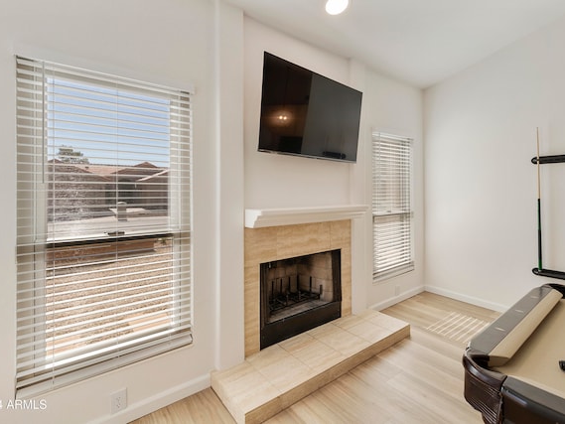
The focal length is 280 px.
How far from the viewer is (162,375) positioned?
1.93 meters

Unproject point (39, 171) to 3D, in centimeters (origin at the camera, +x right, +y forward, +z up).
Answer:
(-133, 157, 22)

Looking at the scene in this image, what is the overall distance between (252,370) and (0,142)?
206 centimetres

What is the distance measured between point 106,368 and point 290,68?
2.46 m

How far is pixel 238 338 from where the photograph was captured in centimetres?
218

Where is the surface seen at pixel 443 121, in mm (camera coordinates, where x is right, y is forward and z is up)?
(2248, 3776, 1260)

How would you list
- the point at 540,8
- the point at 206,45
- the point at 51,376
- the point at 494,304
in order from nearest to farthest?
the point at 51,376
the point at 206,45
the point at 540,8
the point at 494,304

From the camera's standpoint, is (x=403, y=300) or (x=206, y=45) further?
(x=403, y=300)

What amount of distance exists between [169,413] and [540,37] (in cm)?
491

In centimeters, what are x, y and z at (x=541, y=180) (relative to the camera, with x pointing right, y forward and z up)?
(285, 294, 35)

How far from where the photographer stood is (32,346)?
5.15 feet

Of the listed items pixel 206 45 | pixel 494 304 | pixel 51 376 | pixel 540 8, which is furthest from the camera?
pixel 494 304

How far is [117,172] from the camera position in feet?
5.86

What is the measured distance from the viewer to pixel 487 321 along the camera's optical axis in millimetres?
3078

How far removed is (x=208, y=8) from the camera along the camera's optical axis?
2.07 meters

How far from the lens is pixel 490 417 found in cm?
96

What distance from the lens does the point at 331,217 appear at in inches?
101

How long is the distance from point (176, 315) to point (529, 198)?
150 inches

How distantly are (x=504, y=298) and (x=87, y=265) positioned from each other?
4.23 m

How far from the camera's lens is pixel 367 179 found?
3.23 meters

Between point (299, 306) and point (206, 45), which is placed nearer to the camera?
point (206, 45)

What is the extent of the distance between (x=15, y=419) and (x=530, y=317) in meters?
2.73

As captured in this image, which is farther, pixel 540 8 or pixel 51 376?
pixel 540 8
